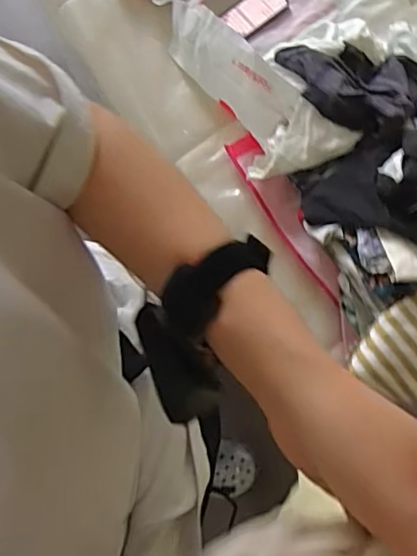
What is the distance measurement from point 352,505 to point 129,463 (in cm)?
18.7

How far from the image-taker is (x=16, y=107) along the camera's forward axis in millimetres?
292

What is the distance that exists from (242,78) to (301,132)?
14.4cm

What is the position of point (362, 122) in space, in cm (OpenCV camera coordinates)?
(26.2, -26.1, 86.4)

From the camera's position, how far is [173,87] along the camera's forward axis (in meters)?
1.014

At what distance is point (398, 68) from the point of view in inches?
35.90

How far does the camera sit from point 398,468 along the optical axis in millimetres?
254

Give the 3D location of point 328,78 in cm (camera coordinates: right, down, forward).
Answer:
(20.7, -34.2, 86.8)

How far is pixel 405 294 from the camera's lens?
793 mm

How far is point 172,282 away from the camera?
319mm

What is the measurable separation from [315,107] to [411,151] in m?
0.177

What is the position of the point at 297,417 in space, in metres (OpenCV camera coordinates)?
(0.043, 0.059, 0.275)

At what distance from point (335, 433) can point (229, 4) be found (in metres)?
0.996

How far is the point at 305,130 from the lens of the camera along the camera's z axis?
2.862 ft

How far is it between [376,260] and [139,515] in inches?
19.88

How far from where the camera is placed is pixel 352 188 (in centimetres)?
83.5

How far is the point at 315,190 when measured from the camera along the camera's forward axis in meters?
0.891

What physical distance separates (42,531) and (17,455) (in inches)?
1.96

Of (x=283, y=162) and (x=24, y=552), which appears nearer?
(x=24, y=552)
